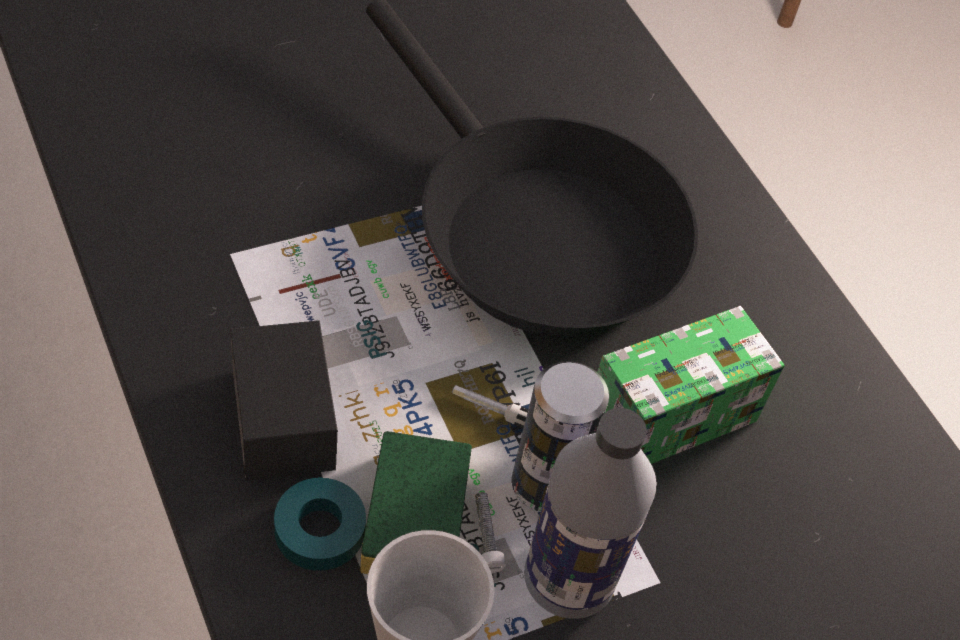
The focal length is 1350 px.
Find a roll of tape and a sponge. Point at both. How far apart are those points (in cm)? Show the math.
Roll of tape: pixel (314, 546), depth: about 97.6 cm
Sponge: pixel (415, 490), depth: about 99.5 cm
Difference in the image plane: about 8.1 cm
Depth difference = 99.5 - 97.6 = 1.9 cm
Straight-line distance = sqrt(difference in the image plane^2 + depth difference^2) = sqrt(8.1^2 + 1.9^2) = 8.3 cm
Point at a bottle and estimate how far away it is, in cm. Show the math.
Location: (591, 517)
Edges: (545, 496), (640, 528)
Size in the image = sqrt((640 - 545)^2 + (528 - 496)^2) = 100 px
Physical size: about 6.6 cm
Distance = focal length * physical size / size in the image = 1350 * 6.6 / 100 = 89.1 cm
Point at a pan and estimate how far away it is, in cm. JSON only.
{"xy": [548, 213], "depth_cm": 121.6}
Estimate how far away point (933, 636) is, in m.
1.008
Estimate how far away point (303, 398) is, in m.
1.004
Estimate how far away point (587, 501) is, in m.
0.867
